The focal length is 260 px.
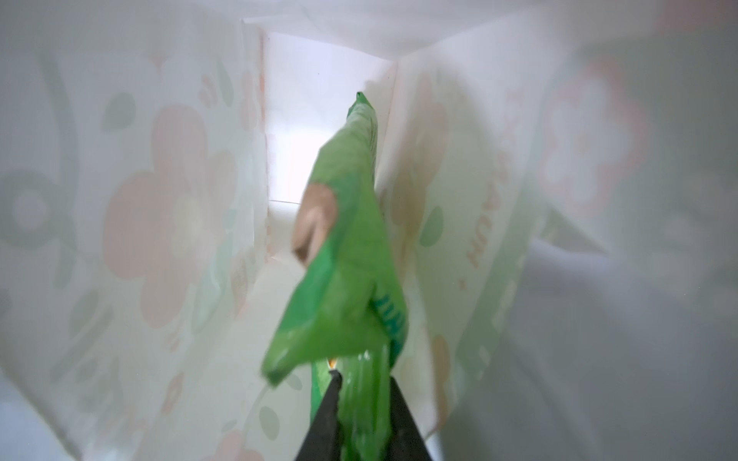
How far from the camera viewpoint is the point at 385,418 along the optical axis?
0.070 m

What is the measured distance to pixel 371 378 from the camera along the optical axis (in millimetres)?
76

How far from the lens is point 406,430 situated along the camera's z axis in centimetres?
6.5

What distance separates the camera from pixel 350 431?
7.0 centimetres

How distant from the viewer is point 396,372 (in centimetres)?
17.5

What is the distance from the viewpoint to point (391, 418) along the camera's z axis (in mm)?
70

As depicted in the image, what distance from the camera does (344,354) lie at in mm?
74

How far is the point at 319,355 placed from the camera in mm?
71
